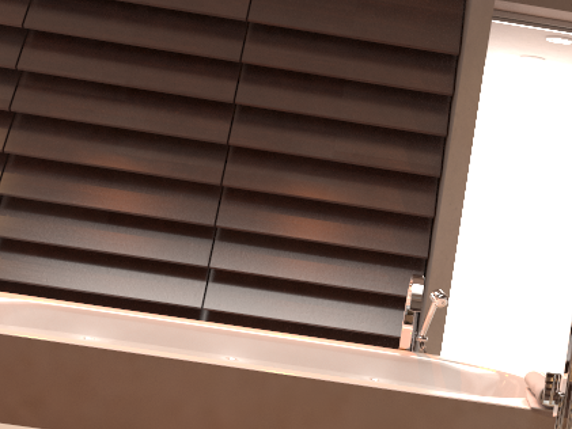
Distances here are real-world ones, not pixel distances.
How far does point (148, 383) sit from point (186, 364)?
0.11 m

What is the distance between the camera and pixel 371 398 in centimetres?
310

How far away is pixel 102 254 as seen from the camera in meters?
5.64

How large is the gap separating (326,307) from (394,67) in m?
1.15

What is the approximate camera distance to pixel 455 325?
5.85 metres

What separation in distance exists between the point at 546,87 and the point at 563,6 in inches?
17.9

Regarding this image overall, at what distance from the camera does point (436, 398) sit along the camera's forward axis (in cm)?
309

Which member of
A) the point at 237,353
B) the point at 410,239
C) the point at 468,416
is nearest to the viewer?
the point at 468,416

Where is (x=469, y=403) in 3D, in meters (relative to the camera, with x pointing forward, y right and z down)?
(3.09, 0.47, 0.49)

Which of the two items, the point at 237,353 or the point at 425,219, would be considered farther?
the point at 425,219

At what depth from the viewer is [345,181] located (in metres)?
5.55

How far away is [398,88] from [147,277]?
1444mm

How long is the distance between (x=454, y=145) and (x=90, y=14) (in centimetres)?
176

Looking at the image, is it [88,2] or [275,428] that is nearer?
[275,428]

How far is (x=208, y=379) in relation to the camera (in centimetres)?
311

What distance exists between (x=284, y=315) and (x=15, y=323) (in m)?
1.83

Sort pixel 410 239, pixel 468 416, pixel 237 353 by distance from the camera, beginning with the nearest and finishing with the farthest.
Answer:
pixel 468 416 → pixel 237 353 → pixel 410 239

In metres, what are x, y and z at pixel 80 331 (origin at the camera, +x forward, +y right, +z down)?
(3.92, -0.65, 0.37)

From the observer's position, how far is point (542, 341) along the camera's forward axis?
5.83 metres

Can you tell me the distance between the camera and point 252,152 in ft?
18.4

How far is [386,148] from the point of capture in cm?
553

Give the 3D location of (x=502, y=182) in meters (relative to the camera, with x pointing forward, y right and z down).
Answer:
(5.83, 1.06, -0.16)
